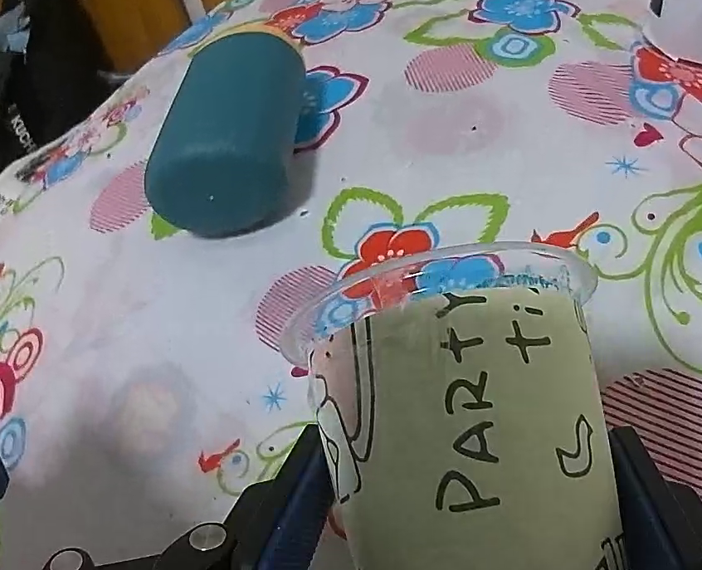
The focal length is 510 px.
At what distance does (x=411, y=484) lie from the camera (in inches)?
3.16

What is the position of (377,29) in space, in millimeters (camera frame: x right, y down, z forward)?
(10, -178, 326)

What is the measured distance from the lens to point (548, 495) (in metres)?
0.074

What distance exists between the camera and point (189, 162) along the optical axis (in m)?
0.193

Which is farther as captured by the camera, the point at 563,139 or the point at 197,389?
the point at 563,139

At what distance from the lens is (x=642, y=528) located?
72 mm

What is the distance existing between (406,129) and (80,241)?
19.2cm

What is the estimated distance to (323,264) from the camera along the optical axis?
0.202m

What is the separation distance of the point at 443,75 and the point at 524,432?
9.32 inches

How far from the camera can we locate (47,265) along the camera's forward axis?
0.871ft

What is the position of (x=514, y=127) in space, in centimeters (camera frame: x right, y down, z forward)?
(7.5, -7.5, 22.4)

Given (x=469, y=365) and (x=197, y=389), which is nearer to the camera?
(x=469, y=365)

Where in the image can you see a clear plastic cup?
(473,450)

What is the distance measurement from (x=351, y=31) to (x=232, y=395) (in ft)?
0.888

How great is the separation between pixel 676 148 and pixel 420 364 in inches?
7.33

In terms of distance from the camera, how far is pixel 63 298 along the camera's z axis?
241 millimetres

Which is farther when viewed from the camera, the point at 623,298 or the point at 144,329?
the point at 144,329

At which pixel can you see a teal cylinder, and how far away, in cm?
[223,145], 19.1 cm

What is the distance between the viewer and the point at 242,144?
0.632ft
